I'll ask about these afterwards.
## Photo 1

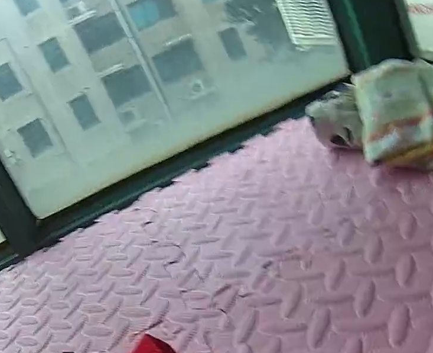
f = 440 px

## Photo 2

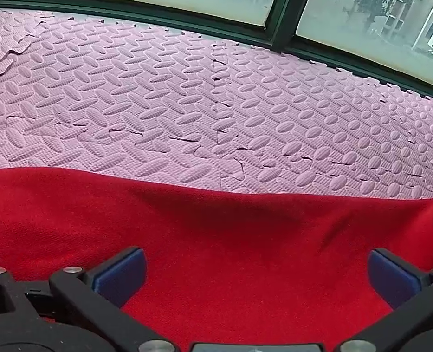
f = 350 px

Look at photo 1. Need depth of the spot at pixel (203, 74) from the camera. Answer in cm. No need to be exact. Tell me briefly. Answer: About 65 cm from the camera.
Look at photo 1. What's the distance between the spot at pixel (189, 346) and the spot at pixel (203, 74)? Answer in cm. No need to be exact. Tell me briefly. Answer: Approximately 45 cm.
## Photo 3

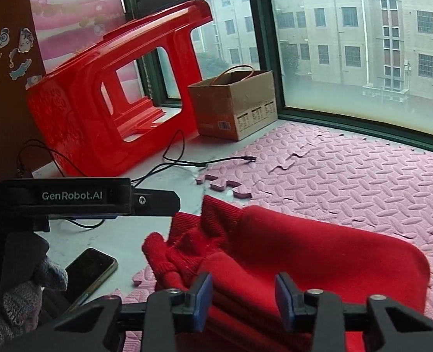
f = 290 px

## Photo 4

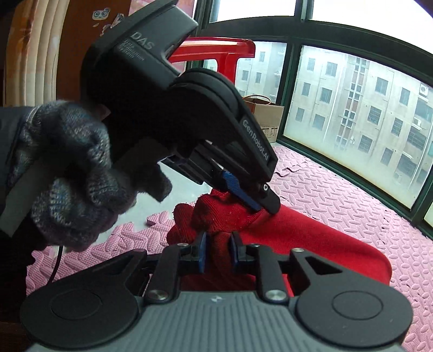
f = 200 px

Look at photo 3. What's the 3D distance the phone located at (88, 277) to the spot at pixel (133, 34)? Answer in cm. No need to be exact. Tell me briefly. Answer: My estimate is 53 cm.
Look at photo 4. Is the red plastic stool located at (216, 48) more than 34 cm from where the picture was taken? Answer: Yes
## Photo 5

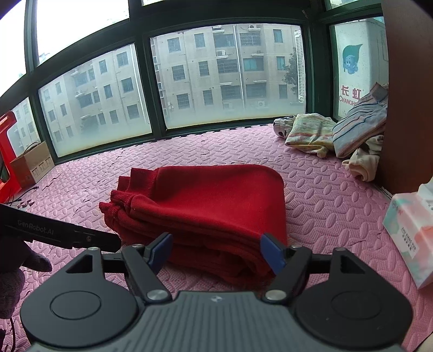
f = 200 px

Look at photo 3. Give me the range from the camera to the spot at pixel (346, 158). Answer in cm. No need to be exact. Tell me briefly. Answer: Depth: 50 cm.
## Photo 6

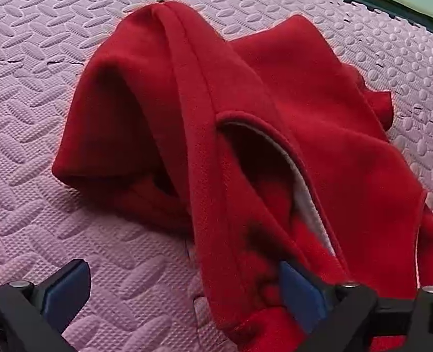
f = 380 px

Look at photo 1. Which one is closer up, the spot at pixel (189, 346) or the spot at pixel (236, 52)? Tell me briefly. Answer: That's the spot at pixel (189, 346).
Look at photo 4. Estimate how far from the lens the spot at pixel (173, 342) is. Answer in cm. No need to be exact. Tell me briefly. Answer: The camera is 4 cm from the spot at pixel (173, 342).
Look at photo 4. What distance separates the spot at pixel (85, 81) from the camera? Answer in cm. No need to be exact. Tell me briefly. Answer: It's roughly 9 cm from the lens.
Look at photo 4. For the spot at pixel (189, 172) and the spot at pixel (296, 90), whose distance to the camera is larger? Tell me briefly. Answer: I think the spot at pixel (296, 90).
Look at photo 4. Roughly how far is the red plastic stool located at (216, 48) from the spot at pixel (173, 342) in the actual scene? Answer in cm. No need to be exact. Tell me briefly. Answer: I'd say 70 cm.
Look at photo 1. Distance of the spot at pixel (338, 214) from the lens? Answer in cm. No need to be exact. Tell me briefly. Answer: 37 cm or so.
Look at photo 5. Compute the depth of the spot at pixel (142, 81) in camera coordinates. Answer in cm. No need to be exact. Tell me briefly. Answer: Depth: 61 cm.
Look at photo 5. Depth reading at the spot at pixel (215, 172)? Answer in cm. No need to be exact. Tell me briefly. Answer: 28 cm from the camera.
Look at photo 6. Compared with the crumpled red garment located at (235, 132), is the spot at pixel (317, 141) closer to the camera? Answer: No
